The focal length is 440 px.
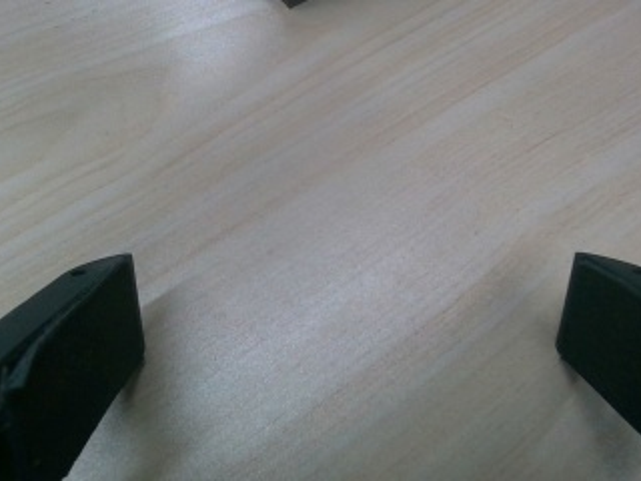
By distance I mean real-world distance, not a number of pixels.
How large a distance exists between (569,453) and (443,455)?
0.026m

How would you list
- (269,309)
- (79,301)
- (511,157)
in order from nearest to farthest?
(79,301), (269,309), (511,157)

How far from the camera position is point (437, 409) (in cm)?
9.4

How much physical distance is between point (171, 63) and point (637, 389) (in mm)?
144

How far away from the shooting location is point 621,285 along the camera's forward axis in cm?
7.1

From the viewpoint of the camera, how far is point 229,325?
0.332ft

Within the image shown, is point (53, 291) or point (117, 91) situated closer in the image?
point (53, 291)

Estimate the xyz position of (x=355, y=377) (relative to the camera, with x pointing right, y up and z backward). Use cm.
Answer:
(0.8, -3.0, -9.7)

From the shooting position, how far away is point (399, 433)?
92mm

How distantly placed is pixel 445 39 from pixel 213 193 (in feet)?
0.309

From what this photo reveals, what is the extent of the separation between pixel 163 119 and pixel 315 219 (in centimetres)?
5.6

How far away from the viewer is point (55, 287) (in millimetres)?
70

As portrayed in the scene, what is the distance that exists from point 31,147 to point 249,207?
0.221ft

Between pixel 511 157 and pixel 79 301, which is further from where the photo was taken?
pixel 511 157

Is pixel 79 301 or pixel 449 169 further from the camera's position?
pixel 449 169

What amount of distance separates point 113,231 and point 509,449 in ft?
0.347

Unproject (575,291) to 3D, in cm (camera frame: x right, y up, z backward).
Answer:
(4.7, -0.9, -8.2)

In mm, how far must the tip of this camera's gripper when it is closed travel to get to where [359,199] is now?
19

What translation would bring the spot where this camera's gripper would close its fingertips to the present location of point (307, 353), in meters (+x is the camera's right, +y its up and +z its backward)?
(-0.009, -0.018, 0.015)

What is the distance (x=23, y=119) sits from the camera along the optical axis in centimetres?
12.6

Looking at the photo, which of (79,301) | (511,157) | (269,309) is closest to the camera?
(79,301)

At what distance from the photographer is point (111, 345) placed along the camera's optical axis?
74 millimetres

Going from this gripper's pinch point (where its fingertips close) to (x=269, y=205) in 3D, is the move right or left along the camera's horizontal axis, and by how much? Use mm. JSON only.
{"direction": "left", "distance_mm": 20}

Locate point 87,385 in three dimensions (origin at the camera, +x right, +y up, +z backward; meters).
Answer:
(-0.037, -0.023, -0.067)

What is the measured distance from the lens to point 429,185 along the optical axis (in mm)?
120

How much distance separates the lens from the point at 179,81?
135 mm

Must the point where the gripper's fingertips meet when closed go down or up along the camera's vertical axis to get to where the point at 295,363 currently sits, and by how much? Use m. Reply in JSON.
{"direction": "down", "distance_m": 0.020}
